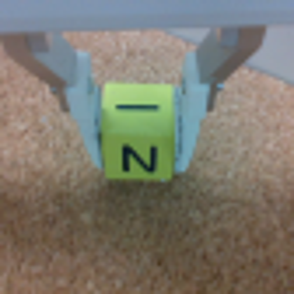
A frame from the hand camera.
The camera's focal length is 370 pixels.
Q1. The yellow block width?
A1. Around 3.3 cm

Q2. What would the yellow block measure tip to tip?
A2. Around 4.7 cm

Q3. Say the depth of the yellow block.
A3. Around 17.3 cm

